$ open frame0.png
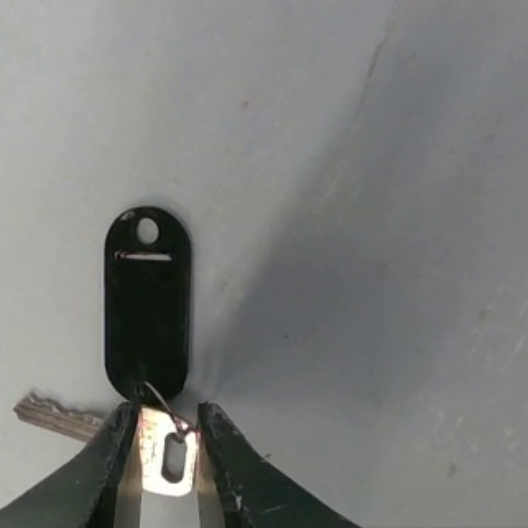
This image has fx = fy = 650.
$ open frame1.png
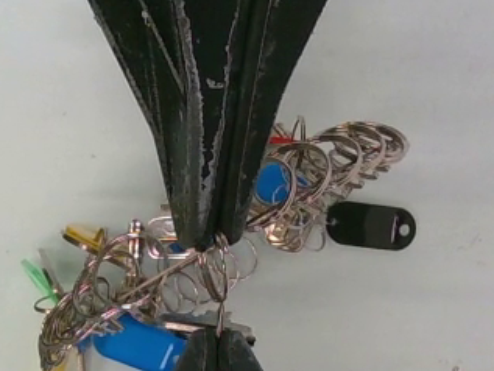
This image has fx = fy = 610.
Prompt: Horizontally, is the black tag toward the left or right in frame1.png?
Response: right

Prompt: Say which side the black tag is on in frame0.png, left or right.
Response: left

